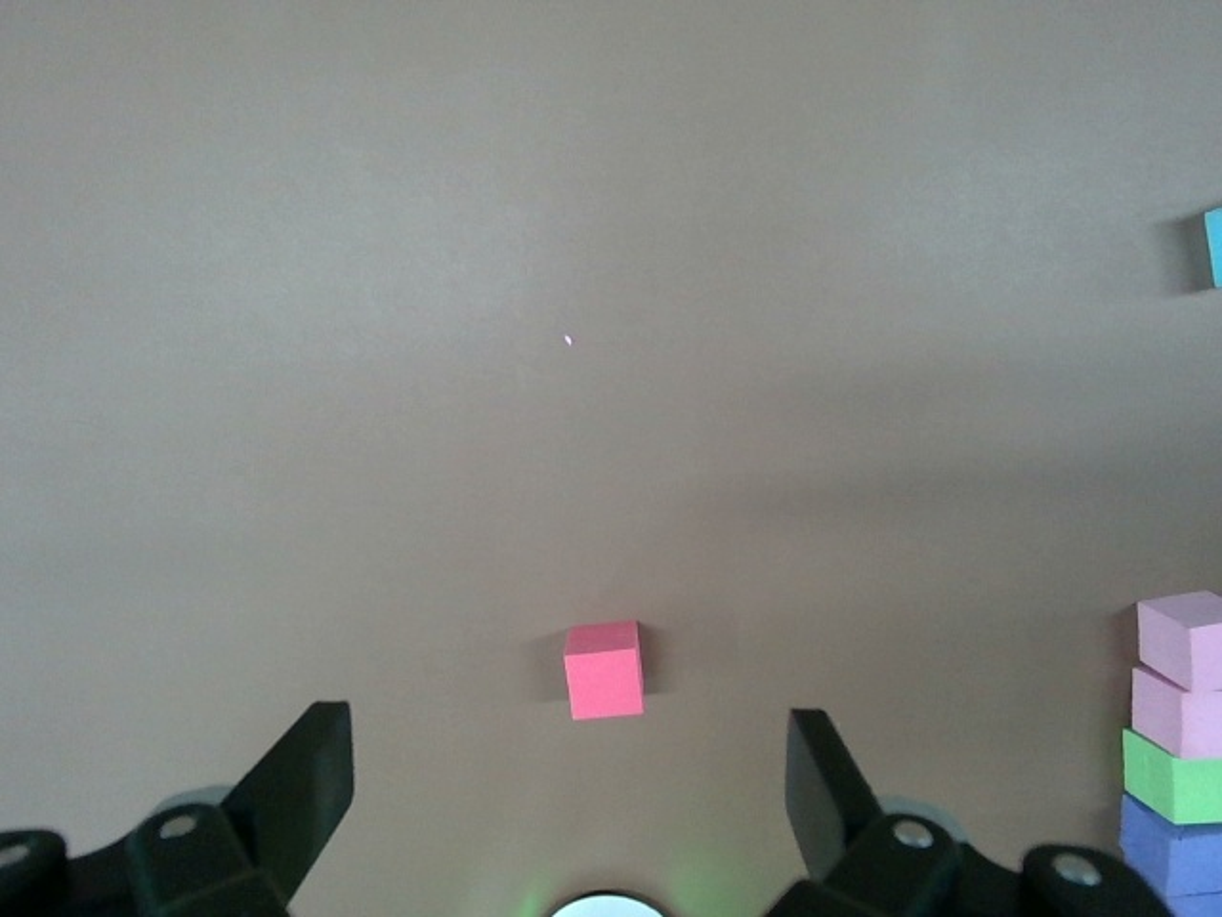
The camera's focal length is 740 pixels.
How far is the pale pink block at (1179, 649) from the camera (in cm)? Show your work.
Physical span ≈ 7.9 cm
Opposite edges: (1179, 595), (1179, 684)
Apparent span = 684 − 595 = 89 px
Distance = focal length × physical span / apparent span = 740 × 7.9 / 89 = 65.7 cm
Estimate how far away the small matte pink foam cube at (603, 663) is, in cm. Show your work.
Physical span ≈ 7.9 cm
Opposite edges: (600, 623), (607, 716)
Apparent span = √((607 − 600)² + (716 − 623)²) = 93 px
Distance = focal length × physical span / apparent span = 740 × 7.9 / 93 = 62.9 cm
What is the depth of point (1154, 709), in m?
0.647
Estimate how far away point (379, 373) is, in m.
0.620
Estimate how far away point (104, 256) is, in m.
0.602
